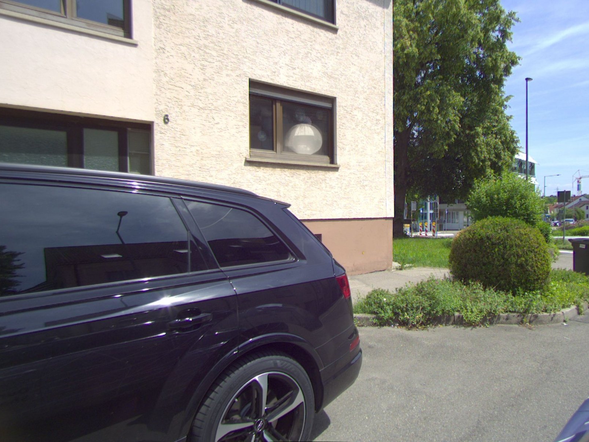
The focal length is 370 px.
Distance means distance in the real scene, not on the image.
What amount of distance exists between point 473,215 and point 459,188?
280 inches

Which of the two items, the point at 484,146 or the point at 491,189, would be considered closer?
the point at 491,189

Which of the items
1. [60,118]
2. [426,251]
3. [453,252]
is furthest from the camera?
[426,251]

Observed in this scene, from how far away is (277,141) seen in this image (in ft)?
22.3

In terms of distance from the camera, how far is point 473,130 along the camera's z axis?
16.0 meters

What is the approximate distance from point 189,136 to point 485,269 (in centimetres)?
510

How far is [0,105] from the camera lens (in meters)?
4.61

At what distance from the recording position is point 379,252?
817cm

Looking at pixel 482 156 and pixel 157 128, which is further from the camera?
pixel 482 156

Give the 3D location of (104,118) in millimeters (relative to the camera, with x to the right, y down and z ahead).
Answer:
(-2701, -1408, 5301)

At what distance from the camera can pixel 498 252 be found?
220 inches

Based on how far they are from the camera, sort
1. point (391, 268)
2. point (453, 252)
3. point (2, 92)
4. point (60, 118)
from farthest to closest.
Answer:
1. point (391, 268)
2. point (453, 252)
3. point (60, 118)
4. point (2, 92)

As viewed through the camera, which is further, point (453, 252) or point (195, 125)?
point (453, 252)

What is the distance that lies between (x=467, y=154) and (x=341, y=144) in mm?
11823

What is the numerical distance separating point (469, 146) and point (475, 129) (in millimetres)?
933

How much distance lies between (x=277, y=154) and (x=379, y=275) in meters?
3.27

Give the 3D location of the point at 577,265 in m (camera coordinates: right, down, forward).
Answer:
(6.05, 0.92, 7.63)

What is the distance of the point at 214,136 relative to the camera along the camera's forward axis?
6.06 meters

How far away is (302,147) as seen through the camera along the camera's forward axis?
725 cm

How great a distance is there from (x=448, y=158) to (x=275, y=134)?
13529 mm

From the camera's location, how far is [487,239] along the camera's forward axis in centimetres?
570

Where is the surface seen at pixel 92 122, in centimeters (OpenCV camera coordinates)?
(-283, -134, 523)

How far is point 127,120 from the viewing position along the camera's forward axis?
541 centimetres
